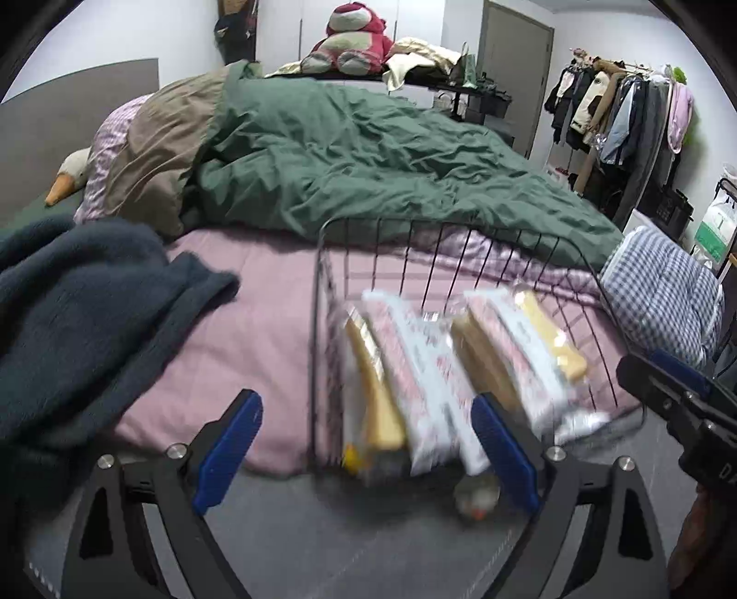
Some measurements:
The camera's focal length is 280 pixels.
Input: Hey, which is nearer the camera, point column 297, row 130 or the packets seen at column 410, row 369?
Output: packets seen at column 410, row 369
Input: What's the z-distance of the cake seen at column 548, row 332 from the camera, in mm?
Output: 214
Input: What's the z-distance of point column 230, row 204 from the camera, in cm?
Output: 44.7
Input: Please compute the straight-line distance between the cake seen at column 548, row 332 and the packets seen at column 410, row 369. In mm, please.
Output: 134
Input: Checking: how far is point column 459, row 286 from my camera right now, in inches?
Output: 15.4
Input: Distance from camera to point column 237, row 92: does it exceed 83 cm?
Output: no
